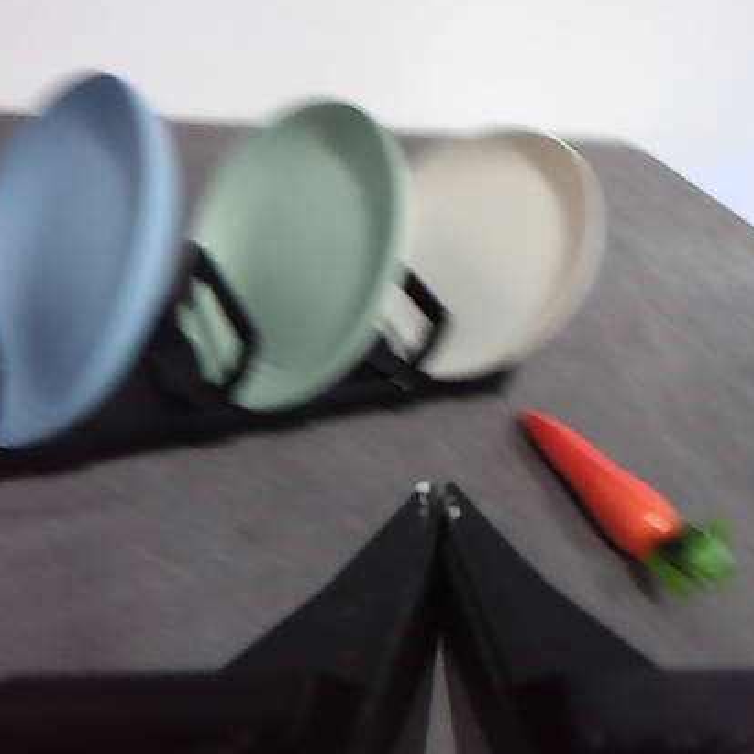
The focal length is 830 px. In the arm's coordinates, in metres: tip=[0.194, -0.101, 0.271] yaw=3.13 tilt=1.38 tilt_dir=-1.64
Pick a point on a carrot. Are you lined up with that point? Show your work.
Carrot: pixel (624, 488)
Spot straight below the gripper: below the image
Error right in the image ~ 0.187 m
Error up in the image ~ 0.303 m
Image right, in the arm's axes = (cos(yaw), sin(yaw)) = (cos(3.13), sin(3.13)) = (-1.000, 0.012)
Image up, in the arm's axes = (-sin(yaw), cos(yaw)) = (-0.012, -1.000)
Move = error right * image right + error up * image up = 0.187 * (-1.000, 0.012) + 0.303 * (-0.012, -1.000) = (-0.191, -0.301) m
New position = tip + move = (0.194, -0.101) + (-0.191, -0.301) = (0.003, -0.402) m
Distance to move = sqrt((-0.191)**2 + (-0.301)**2) = 0.356 m
Lined up (within 0.02 m)? 0.356 >= 0.02, so no
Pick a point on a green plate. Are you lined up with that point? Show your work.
Green plate: pixel (305, 254)
Spot straight below the gripper: below the image
Error right in the image ~ -0.045 m
Error up in the image ~ 0.402 m
Image right, in the arm's axes = (cos(yaw), sin(yaw)) = (cos(3.13), sin(3.13)) = (-1.000, 0.012)
Image up, in the arm's axes = (-sin(yaw), cos(yaw)) = (-0.012, -1.000)
Move = error right * image right + error up * image up = -0.045 * (-1.000, 0.012) + 0.402 * (-0.012, -1.000) = (0.040, -0.403) m
New position = tip + move = (0.194, -0.101) + (0.040, -0.403) = (0.234, -0.504) m
Distance to move = sqrt(0.040**2 + (-0.403)**2) = 0.405 m
Lined up (within 0.02 m)? 0.405 >= 0.02, so no
